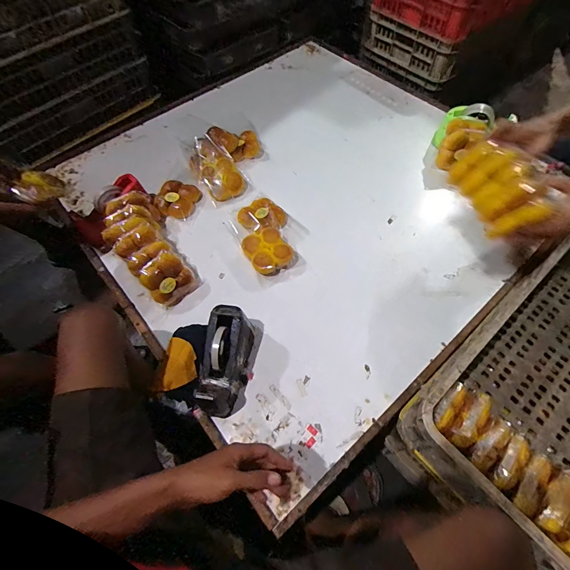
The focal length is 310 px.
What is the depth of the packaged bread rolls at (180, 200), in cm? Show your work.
Edge pixels: (160, 189), (194, 210)
Real size ≈ 11.6 cm
Apparent size = sqrt((194 - 160)^2 + (210 - 189)^2) = 40 px
Distance from the camera = focal length * real size / apparent size = 310 * 11.6 / 40 = 89.9 cm
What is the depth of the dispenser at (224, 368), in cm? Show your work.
Edge pixels: (236, 306), (216, 417)
Real size ≈ 23.0 cm
Apparent size = sqrt((236 - 216)^2 + (417 - 306)^2) = 113 px
Distance from the camera = focal length * real size / apparent size = 310 * 23.0 / 113 = 63.1 cm
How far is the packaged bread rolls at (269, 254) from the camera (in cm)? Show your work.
Edge pixels: (250, 233), (278, 273)
Real size ≈ 12.5 cm
Apparent size = sqrt((278 - 250)^2 + (273 - 233)^2) = 49 px
Distance from the camera = focal length * real size / apparent size = 310 * 12.5 / 49 = 79.1 cm
